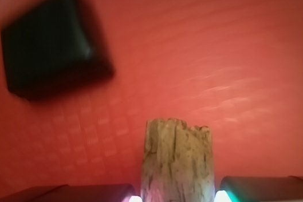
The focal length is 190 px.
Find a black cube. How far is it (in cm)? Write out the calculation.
Pixel: (54, 42)
Opposite edges: (33, 6), (65, 90)
Size in the image = √((65 - 33)² + (90 - 6)²) = 90 px
Real size ≈ 4.1 cm
Depth = focal length × real size / size in the image = 190 × 4.1 / 90 = 8.7 cm
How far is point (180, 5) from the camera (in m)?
0.095
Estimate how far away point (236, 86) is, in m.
0.090
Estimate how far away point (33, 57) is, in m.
0.080
